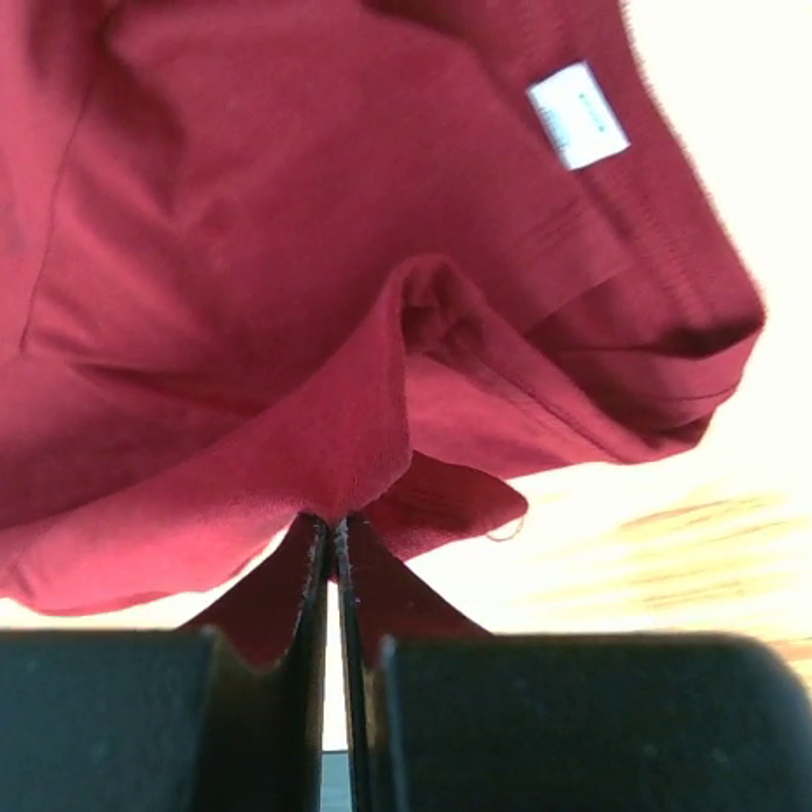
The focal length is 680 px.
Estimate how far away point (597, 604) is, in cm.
31.5
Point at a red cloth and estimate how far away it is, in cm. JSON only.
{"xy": [158, 279], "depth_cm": 24.0}
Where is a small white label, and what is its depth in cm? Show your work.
Location: (569, 104)
Opposite edges: (555, 75), (599, 159)
Span in the image = sqrt((599 - 555)^2 + (159 - 75)^2) = 95 px
True span: about 2.6 cm
Distance from the camera = focal length * true span / span in the image = 680 * 2.6 / 95 = 18.6 cm
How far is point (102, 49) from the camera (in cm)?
19.1
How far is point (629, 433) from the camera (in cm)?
23.9
